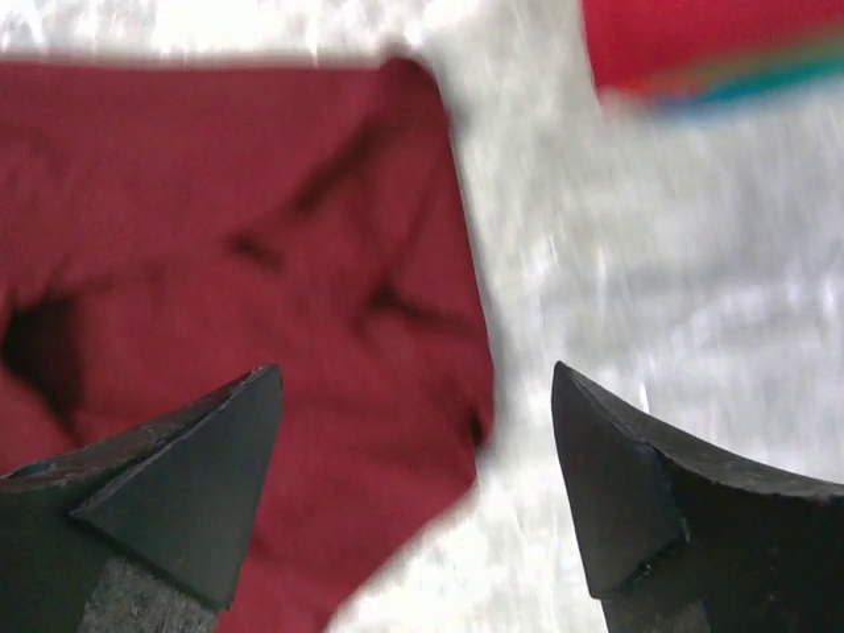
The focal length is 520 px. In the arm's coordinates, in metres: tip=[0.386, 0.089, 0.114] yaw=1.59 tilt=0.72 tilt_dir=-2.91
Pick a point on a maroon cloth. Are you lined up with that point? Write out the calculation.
Maroon cloth: at (209, 223)
Going straight down, the gripper lands at: (461, 317)
Error right in the picture ≈ -0.126 m
Error up in the picture ≈ 0.044 m
Picture right, in the arm's axes = (cos(yaw), sin(yaw)) = (cos(1.59), sin(1.59)) = (-0.019, 1.000)
Picture up, in the arm's axes = (-sin(yaw), cos(yaw)) = (-1.000, -0.019)
Move = error right * picture right + error up * picture up = -0.126 * (-0.019, 1.000) + 0.044 * (-1.000, -0.019) = (-0.042, -0.127) m
New position = tip + move = (0.386, 0.089) + (-0.042, -0.127) = (0.344, -0.038) m
Distance to move = sqrt((-0.042)^2 + (-0.127)^2) = 0.134 m
Lined up (within 0.02 m)? 0.134 >= 0.02, so no
